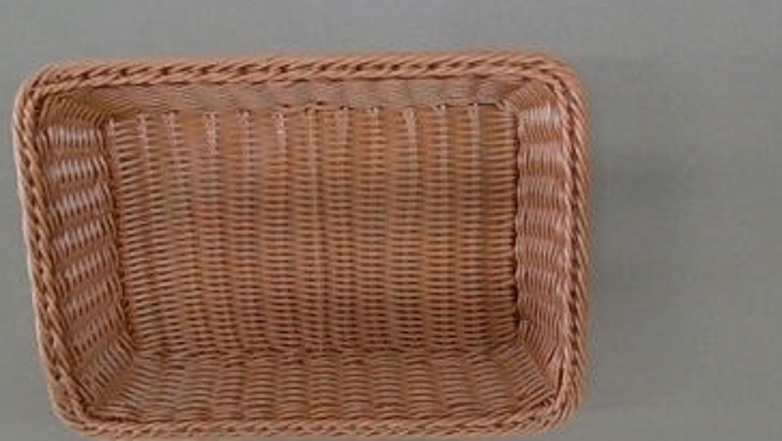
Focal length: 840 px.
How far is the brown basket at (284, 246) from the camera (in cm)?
50.6
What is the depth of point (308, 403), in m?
0.535
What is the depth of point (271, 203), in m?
0.554
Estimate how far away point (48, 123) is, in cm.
49.8
